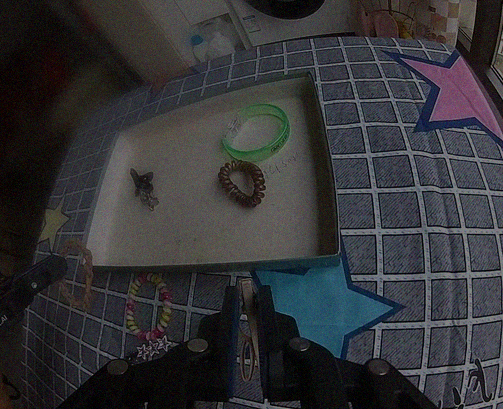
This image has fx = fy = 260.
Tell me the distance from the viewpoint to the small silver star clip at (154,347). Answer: about 218 millimetres
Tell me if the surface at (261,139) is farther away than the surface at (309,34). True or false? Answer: false
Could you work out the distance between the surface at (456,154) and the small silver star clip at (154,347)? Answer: about 366 millimetres
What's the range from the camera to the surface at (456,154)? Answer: about 203 millimetres
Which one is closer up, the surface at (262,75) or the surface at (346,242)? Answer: the surface at (346,242)
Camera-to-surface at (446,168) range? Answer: about 200 millimetres
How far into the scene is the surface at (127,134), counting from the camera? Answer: about 356 millimetres
